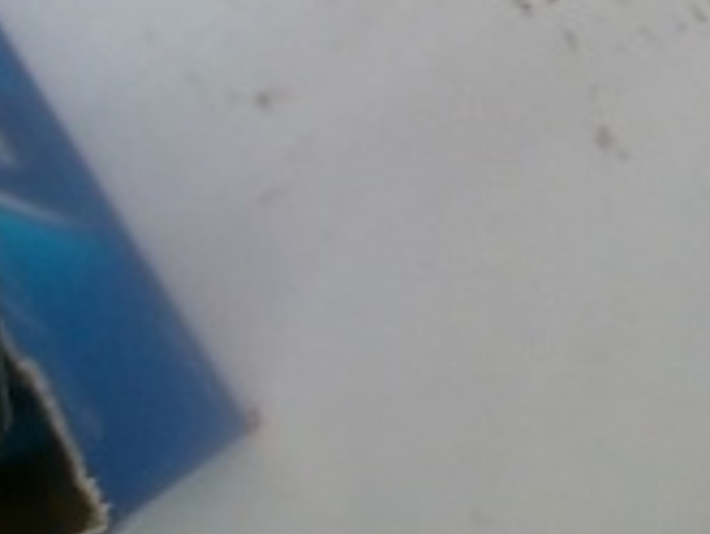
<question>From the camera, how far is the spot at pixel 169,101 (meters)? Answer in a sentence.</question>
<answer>From the lens, the spot at pixel 169,101 is about 0.402 m away.</answer>
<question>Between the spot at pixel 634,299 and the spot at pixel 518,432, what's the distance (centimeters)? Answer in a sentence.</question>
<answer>distance from the spot at pixel 634,299 to the spot at pixel 518,432 is roughly 7.3 cm</answer>
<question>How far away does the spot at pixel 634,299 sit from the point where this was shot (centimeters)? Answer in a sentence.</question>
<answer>Looking through the camera, the spot at pixel 634,299 is about 38.7 cm away.</answer>
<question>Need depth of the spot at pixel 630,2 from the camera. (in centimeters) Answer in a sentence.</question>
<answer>The spot at pixel 630,2 is at a depth of 38.9 cm.</answer>
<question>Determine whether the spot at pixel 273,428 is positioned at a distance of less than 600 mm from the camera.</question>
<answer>yes</answer>
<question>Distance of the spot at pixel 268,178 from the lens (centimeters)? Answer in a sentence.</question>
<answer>The depth of the spot at pixel 268,178 is 39.8 cm.</answer>
